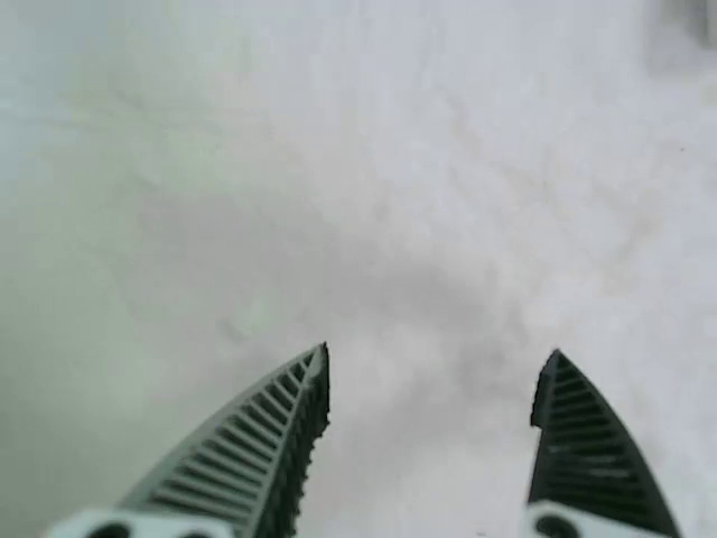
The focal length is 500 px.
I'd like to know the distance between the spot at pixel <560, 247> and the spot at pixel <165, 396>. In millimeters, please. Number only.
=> 113
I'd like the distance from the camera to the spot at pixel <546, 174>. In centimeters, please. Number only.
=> 12.5
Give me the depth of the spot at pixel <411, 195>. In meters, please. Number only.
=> 0.129
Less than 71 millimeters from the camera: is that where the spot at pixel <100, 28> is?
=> Nope
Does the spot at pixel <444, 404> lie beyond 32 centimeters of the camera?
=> Nope
